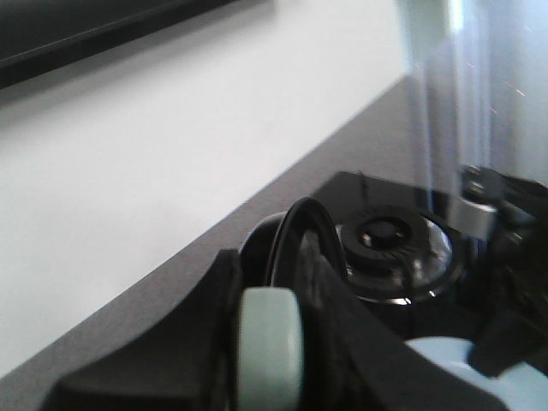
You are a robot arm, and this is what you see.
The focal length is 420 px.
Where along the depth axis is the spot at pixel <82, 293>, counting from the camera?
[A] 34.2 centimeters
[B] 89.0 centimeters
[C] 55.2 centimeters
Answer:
C
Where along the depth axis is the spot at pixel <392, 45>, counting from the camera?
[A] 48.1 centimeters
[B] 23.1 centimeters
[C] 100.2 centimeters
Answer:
C
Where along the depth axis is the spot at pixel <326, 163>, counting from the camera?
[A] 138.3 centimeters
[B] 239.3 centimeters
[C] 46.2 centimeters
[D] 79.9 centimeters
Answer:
D
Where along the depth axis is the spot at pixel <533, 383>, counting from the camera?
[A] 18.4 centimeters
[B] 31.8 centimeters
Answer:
B
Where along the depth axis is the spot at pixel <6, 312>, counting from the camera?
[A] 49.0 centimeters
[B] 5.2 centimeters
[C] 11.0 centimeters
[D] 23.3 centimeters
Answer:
A
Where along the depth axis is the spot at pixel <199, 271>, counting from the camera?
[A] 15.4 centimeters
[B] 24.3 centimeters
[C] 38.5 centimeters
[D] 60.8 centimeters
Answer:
D
